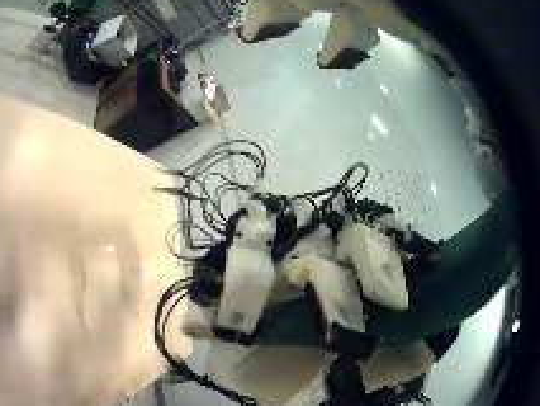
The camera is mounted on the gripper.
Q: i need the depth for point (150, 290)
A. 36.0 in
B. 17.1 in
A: B
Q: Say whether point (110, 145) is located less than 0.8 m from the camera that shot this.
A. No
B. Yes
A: B
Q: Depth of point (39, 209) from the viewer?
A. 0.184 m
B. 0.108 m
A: A
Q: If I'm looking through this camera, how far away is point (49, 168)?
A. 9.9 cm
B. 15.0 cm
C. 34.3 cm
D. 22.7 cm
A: D
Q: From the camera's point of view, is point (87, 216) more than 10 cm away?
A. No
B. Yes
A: B
